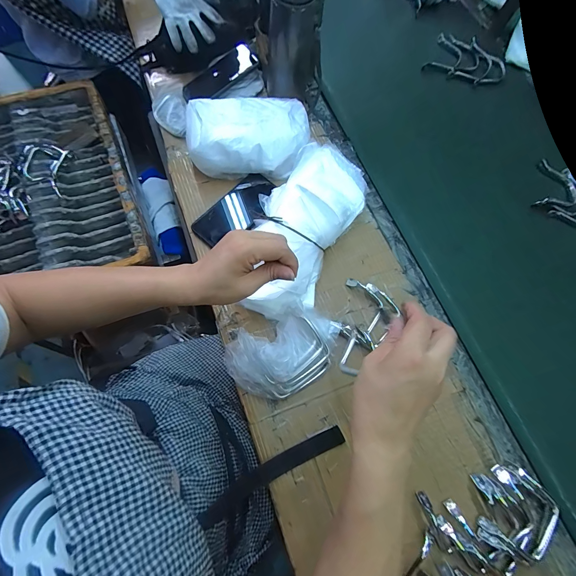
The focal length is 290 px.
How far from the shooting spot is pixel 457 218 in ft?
2.09

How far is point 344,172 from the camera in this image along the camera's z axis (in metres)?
0.50

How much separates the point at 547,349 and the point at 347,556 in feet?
1.83

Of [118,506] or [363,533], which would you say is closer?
[118,506]

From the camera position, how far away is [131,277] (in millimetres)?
324

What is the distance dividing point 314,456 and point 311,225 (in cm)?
33.1

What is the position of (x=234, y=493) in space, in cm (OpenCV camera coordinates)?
(-6.5, 25.0, 35.8)

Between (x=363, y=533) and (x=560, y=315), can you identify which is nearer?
(x=363, y=533)

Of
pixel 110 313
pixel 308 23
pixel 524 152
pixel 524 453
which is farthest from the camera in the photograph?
pixel 524 152

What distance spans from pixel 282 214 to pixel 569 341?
0.58m

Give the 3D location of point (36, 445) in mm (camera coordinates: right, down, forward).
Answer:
(-160, 100, 187)

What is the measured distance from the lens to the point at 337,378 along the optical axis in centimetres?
44.3

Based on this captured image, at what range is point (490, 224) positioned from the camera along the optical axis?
617mm

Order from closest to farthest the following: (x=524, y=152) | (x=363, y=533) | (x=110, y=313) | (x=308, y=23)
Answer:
(x=363, y=533), (x=110, y=313), (x=308, y=23), (x=524, y=152)

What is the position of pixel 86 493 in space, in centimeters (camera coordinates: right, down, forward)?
(-13.4, 13.6, 19.5)

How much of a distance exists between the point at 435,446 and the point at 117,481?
1.316 ft

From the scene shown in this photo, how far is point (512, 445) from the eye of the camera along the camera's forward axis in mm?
431

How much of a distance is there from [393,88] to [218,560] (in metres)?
0.91

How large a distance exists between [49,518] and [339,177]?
50.5 centimetres

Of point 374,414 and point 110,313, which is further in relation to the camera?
point 110,313

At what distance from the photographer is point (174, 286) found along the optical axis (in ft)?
1.02

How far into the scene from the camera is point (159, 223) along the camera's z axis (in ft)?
2.70

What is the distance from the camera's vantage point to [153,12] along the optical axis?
0.75 metres
